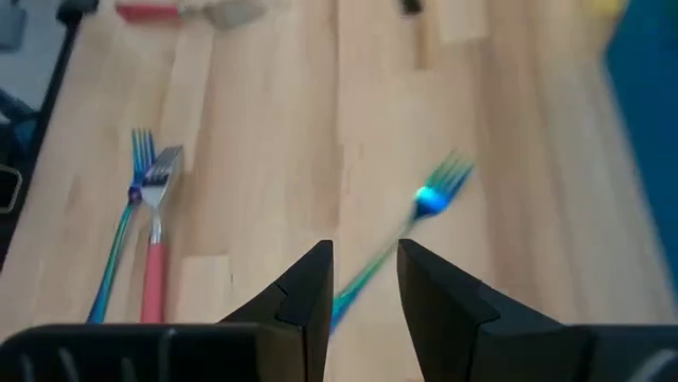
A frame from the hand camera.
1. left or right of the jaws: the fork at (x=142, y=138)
left
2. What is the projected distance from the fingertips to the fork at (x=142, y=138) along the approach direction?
24.6 centimetres
